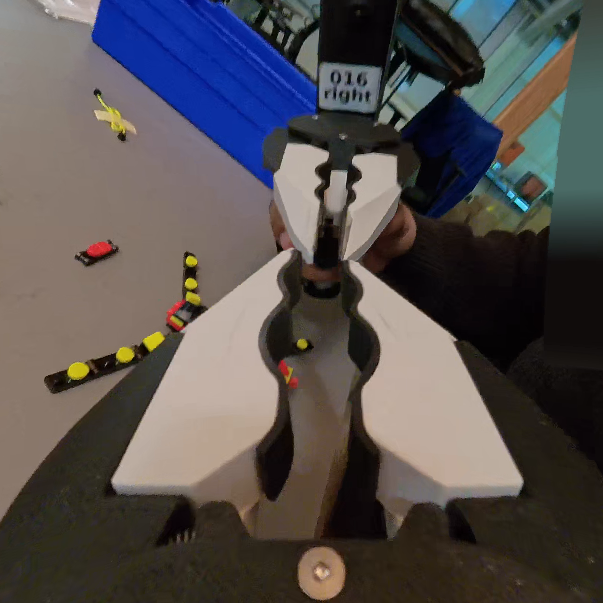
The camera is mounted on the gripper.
What distance is point (330, 261) from the camera at? Roughly is fine.
Around 164 millimetres.

what is distance of point (454, 159) to the camera
Roughly is fine.
Around 2371 millimetres.

the camera and point (16, 292) less than 90 millimetres apart? (yes/no)
No.

Of point (514, 491) and the grey counter @ (4, 109), which one is farther from the camera?
The grey counter @ (4, 109).

what's the gap in depth from point (80, 383) to point (228, 93)
Roughly is fine.
Around 265 millimetres.

how far away is point (227, 317) from the camera in this shot
Roughly is fine.
Around 103 millimetres.

I want to know how far the grey counter @ (4, 109) is from point (16, 292). Roughly is fine.
Around 175 millimetres.

